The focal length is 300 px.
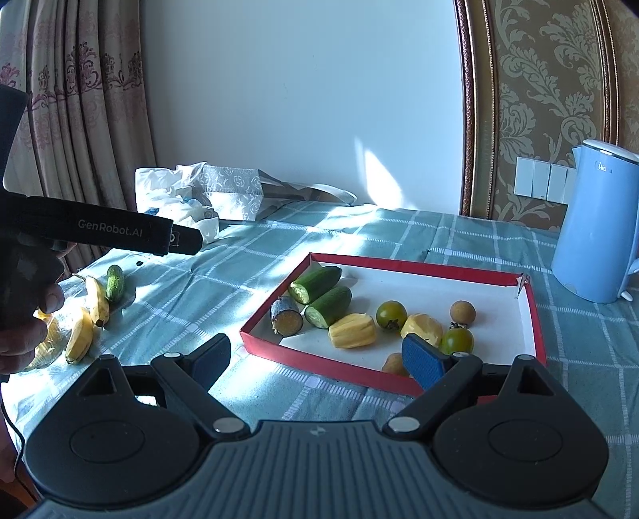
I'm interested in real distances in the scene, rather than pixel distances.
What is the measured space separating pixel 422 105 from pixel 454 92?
3.66 inches

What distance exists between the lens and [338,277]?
41.4 centimetres

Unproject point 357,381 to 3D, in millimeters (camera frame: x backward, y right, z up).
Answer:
(-269, 38, -110)

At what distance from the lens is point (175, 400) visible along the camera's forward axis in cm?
6.6

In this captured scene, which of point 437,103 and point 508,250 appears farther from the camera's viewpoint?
point 437,103

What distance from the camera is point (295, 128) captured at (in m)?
0.85

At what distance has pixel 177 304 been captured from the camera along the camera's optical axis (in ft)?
1.36

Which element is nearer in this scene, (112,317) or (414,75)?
(112,317)

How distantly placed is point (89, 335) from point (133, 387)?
38.8cm

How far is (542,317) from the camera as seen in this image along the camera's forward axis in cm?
31.2

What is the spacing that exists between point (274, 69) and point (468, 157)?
63.1 centimetres

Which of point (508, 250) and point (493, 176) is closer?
point (508, 250)

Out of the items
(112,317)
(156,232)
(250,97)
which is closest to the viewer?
(156,232)

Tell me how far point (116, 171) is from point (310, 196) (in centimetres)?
81.9

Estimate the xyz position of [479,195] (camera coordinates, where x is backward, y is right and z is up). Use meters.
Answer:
(-0.616, 0.381, 0.167)

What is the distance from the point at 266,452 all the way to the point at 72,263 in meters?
1.21

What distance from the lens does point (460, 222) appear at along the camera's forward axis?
0.59m

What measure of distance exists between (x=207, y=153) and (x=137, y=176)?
487mm

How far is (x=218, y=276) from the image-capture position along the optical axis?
0.48 m

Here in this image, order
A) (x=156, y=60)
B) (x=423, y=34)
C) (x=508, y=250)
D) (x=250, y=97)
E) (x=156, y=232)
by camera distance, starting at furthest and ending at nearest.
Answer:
(x=156, y=60) > (x=250, y=97) > (x=423, y=34) > (x=508, y=250) > (x=156, y=232)

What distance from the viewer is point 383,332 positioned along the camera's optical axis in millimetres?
329

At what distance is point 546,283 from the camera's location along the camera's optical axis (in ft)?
1.21

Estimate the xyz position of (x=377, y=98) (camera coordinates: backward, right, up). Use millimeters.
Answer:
(-692, 158, 445)
